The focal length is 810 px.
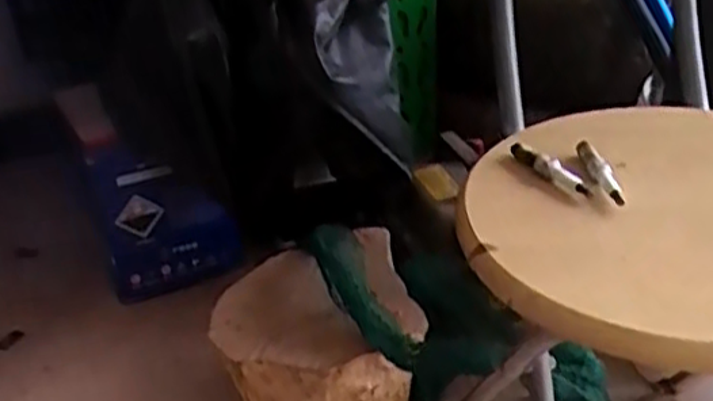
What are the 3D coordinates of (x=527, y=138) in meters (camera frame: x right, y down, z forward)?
(0.130, -0.047, 0.616)

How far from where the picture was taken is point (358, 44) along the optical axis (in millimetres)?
1030

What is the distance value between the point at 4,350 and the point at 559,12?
86.9 centimetres

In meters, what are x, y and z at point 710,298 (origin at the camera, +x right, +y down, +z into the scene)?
(0.199, 0.055, 0.457)

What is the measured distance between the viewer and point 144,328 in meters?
1.14

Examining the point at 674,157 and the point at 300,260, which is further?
the point at 300,260

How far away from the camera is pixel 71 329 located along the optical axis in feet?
3.69

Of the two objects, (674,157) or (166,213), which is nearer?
(674,157)

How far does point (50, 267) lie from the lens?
1.25m

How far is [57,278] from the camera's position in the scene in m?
1.27

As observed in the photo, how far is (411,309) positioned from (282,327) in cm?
13.9

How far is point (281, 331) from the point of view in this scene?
849mm

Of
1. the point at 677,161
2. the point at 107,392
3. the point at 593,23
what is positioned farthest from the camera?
the point at 593,23

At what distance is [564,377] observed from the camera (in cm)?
71.5

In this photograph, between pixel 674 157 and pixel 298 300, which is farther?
pixel 298 300

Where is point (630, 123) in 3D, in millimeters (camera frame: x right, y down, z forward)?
(210, -59, 624)

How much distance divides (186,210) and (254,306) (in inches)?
11.29

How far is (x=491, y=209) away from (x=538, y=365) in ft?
0.55

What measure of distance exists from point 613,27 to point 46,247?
868 mm

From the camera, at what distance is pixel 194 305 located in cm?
117.1

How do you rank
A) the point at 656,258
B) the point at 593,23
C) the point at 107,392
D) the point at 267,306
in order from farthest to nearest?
the point at 593,23 > the point at 107,392 > the point at 267,306 > the point at 656,258

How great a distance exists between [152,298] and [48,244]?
174 mm

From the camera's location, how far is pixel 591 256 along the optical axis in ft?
1.63
